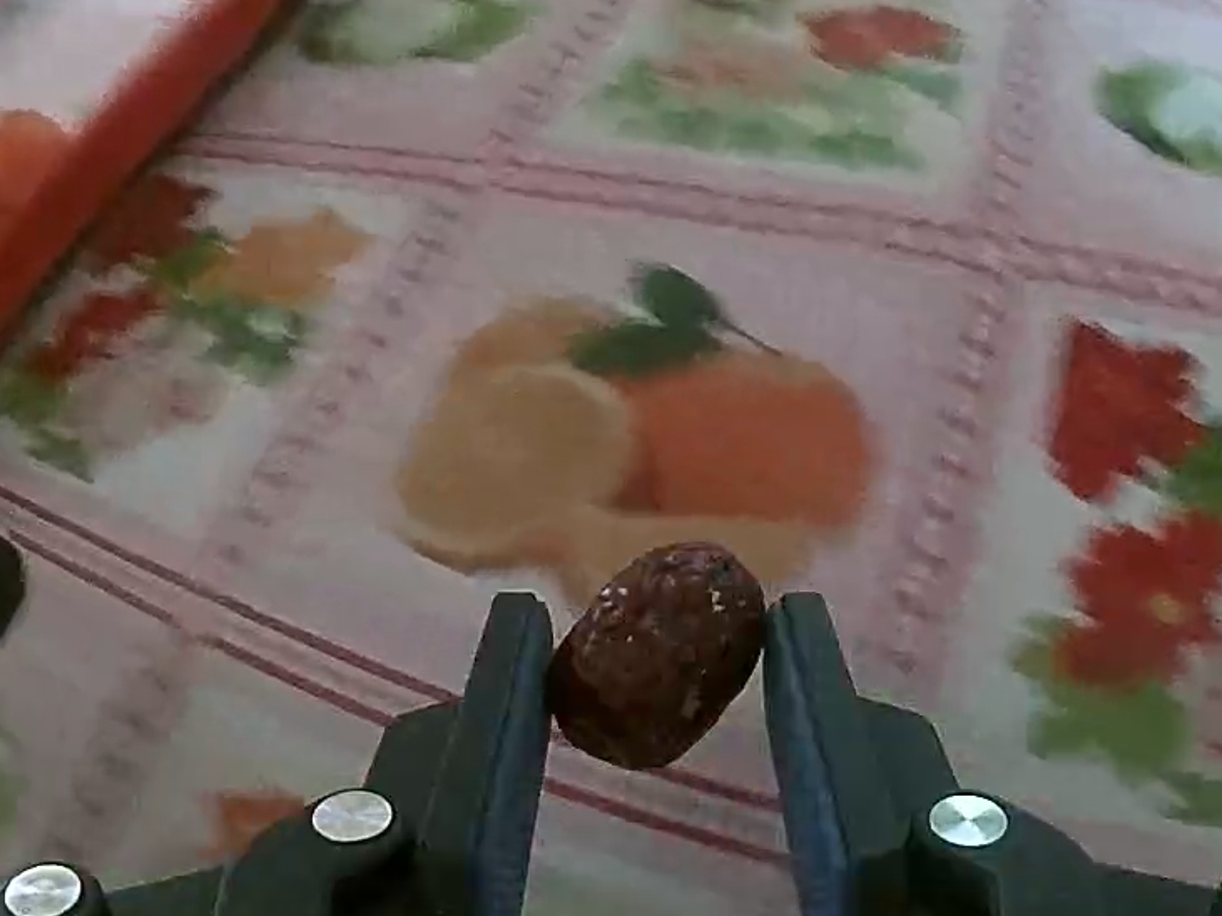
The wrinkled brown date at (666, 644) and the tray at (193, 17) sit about 24.5 centimeters from each other.
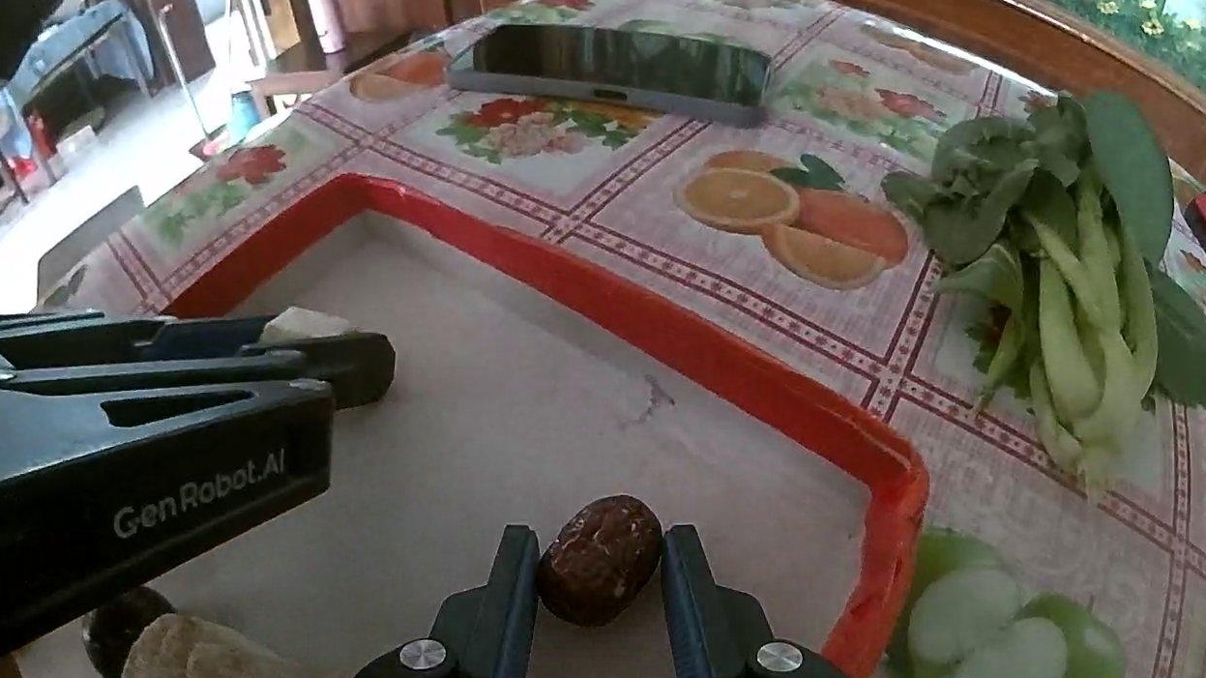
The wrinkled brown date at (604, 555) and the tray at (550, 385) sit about 5.9 centimeters from each other.
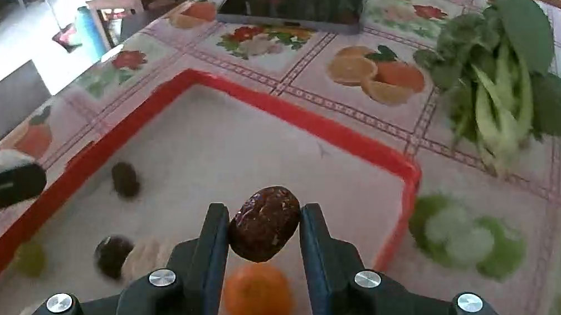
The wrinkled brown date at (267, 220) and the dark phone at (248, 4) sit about 31.9 centimeters from each other.
